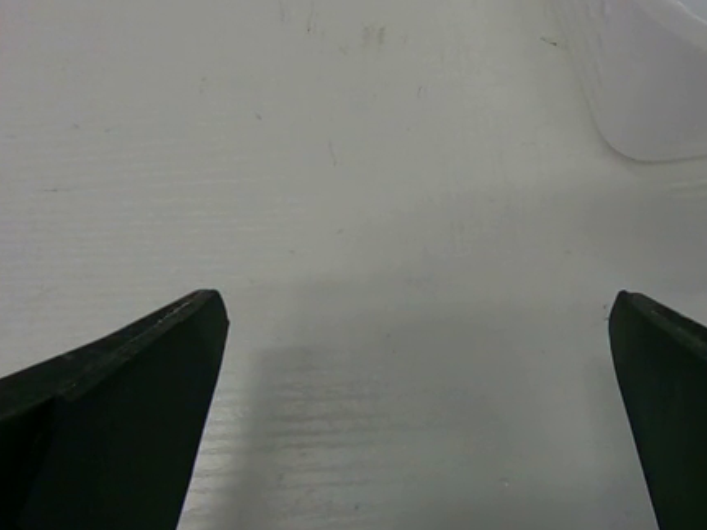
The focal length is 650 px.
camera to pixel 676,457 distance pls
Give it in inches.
4.2in

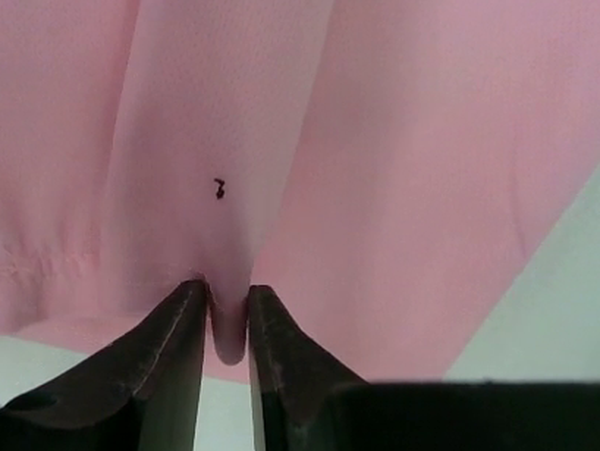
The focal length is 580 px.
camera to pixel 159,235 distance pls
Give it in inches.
6.0in

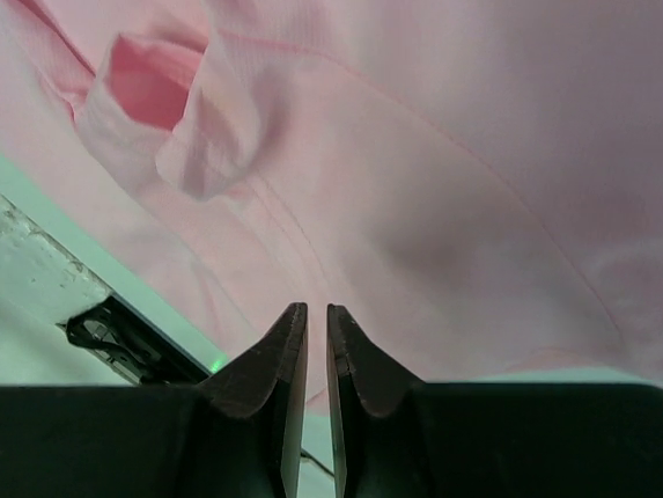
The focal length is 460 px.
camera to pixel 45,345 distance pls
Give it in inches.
16.2in

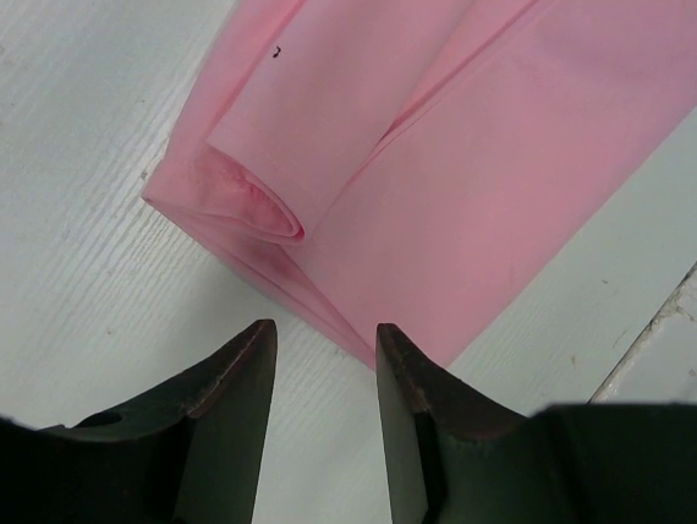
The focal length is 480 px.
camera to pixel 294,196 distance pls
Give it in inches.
8.0in

